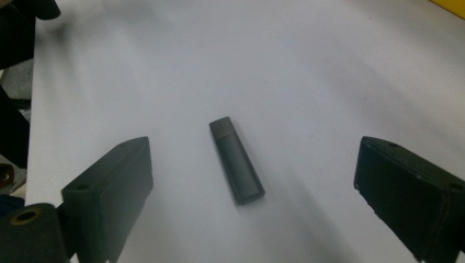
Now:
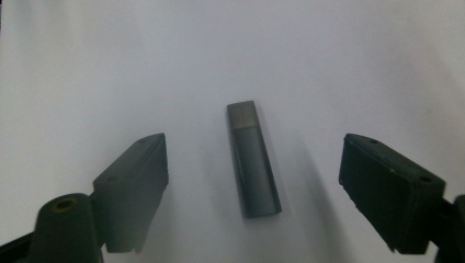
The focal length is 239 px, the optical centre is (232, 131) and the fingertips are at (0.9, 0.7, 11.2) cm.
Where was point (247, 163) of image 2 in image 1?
[229, 160]
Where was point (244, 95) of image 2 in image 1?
[221, 115]
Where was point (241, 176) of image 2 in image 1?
[228, 172]
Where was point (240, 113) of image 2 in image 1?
[219, 126]
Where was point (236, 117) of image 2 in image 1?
[217, 130]
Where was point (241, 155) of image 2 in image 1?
[225, 155]
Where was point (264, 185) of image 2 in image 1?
[246, 174]
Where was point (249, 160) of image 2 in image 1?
[231, 158]
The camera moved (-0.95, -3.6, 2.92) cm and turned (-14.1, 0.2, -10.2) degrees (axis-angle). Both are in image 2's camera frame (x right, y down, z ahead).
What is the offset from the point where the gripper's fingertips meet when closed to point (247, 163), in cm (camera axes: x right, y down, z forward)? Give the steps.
Same point in image 1: (229, 160)
Lens distortion: small
Corrected for the turn = (229, 160) rotated by (14.1, -0.2, 10.2) degrees = (228, 100)
Parallax in y = 100 − 163 = -63 px
Pixels from centre = 100 − 131 = -31 px
Depth = (focal length × move down − pixels from centre × move ahead) / parallax = (239 × (-3.6) − (-31) × 2.92) / (-63) = (-860.4 − (-90.52)) / (-63) = -769.88 / (-63) = 12.2 cm
Right of the camera = (x − centre x) × depth / focal length = (247 − 232) × 12.2 / 239 = 0.8 cm
Down from the camera = (y − centre y) × depth / focal length = (163 − 131) × 12.2 / 239 = 1.6 cm
From the fingertips = (right, down, depth) − fingertips = (0.8, 1.6, 12.2) − (0.9, 0.7, 11.2) = (-0.1, 0.9, 1.0) cm
Is that point where the fingertips would close? maybe
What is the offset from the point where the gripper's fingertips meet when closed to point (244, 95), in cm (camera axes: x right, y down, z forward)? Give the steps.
Same point in image 1: (221, 115)
Lens distortion: small
Corrected for the turn = (221, 115) rotated by (14.1, -0.2, 10.2) degrees = (228, 52)
Parallax in y = 52 − 95 = -43 px
Pixels from centre = 52 − 131 = -79 px
Depth = (focal length × move down − pixels from centre × move ahead) / parallax = (239 × (-3.6) − (-79) × 2.92) / (-43) = (-860.4 − (-230.68)) / (-43) = -629.72 / (-43) = 14.6 cm
Right of the camera = (x − centre x) × depth / focal length = (244 − 232) × 14.6 / 239 = 0.7 cm
Down from the camera = (y − centre y) × depth / focal length = (95 − 131) × 14.6 / 239 = -2.2 cm
From the fingertips = (right, down, depth) − fingertips = (0.7, -2.2, 14.6) − (0.9, 0.7, 11.2) = (-0.2, -2.9, 3.4) cm
Is that point where the fingertips would close? no
